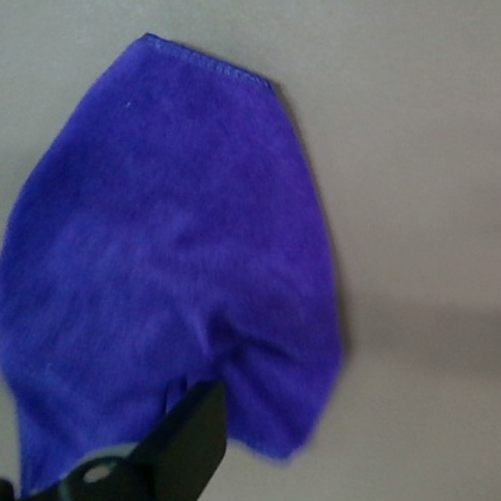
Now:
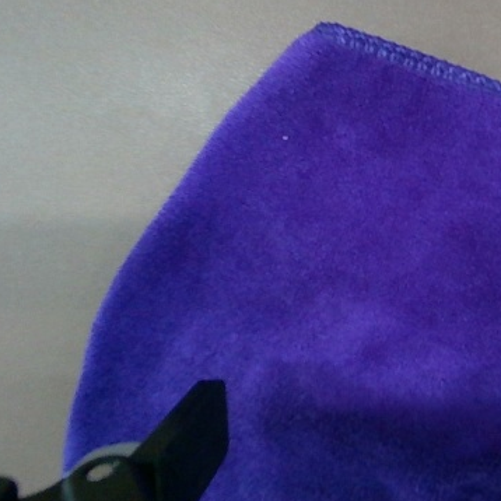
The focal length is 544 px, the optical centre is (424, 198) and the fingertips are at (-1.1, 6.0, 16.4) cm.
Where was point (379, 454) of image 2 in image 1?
[184, 297]
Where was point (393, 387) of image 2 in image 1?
[196, 259]
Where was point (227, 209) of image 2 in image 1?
[94, 147]
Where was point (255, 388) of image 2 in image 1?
[112, 256]
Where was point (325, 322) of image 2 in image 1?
[159, 219]
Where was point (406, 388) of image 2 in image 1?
[204, 260]
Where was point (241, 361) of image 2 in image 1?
[105, 241]
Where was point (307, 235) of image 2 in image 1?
[147, 165]
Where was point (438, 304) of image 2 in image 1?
[227, 211]
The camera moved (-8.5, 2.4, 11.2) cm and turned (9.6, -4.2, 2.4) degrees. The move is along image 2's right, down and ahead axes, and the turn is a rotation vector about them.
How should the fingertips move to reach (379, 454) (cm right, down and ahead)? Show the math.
Same point in image 1: (184, 297)
Lens distortion: small
With the camera's turn undone = (184, 297) rotated by (-9.6, 4.2, -2.4) degrees = (227, 400)
Disparity in x = 227 − 379 = -152 px
Pixels from centre = 227 − 424 = -197 px
Depth = (focal length × move right − pixels from centre × move ahead) / disparity = (544 × (-8.5) − (-197) × 11.2) / (-152) = (-4624 − (-2206.4)) / (-152) = -2417.6 / (-152) = 15.9 cm
Right of the camera = (x − centre x) × depth / focal length = (379 − 424) × 15.9 / 544 = -1.3 cm
Down from the camera = (y − centre y) × depth / focal length = (454 − 198) × 15.9 / 544 = 7.5 cm
From the fingertips = (right, down, depth) − fingertips = (-1.3, 7.5, 15.9) − (-1.1, 6.0, 16.4) = (-0.2, 1.5, -0.5) cm
Between the fingers? maybe
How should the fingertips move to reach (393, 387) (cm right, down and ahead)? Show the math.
Same point in image 1: (196, 259)
Lens distortion: small
With the camera's turn undone = (196, 259) rotated by (-9.6, 4.2, -2.4) degrees = (239, 360)
Disparity in x = 239 − 393 = -154 px
Pixels from centre = 239 − 424 = -185 px
Depth = (focal length × move right − pixels from centre × move ahead) / disparity = (544 × (-8.5) − (-185) × 11.2) / (-154) = (-4624 − (-2072)) / (-154) = -2552 / (-154) = 16.6 cm
Right of the camera = (x − centre x) × depth / focal length = (393 − 424) × 16.6 / 544 = -0.9 cm
Down from the camera = (y − centre y) × depth / focal length = (387 − 198) × 16.6 / 544 = 5.8 cm
From the fingertips = (right, down, depth) − fingertips = (-0.9, 5.8, 16.6) − (-1.1, 6.0, 16.4) = (0.2, -0.2, 0.2) cm
Between the fingers? yes
